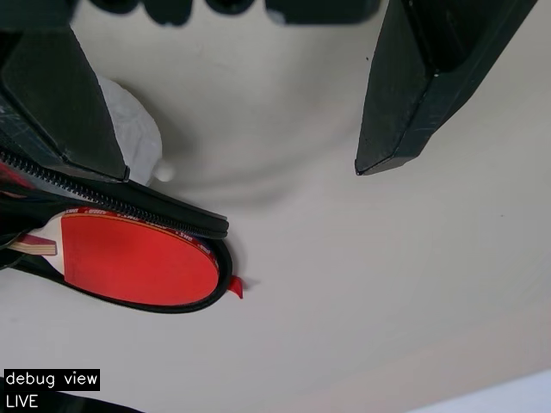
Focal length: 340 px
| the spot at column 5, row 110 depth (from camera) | 2.4 inches. |
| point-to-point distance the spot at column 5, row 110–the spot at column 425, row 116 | 3.1 inches. |
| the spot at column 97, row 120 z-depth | 3.4 inches. |
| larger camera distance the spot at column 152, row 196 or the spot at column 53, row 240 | The spot at column 53, row 240. |
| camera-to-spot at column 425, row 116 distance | 2.5 inches. |
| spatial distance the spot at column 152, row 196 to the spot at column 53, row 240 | 8.0 inches. |
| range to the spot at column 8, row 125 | 2.5 inches. |
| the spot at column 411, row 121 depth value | 2.6 inches. |
